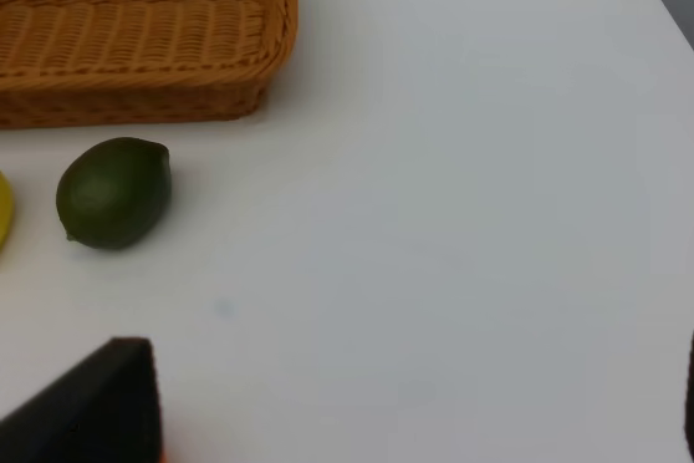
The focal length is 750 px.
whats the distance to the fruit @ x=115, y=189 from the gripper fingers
From the fingertips, the distance to the fruit @ x=115, y=189 comes to 367 mm.

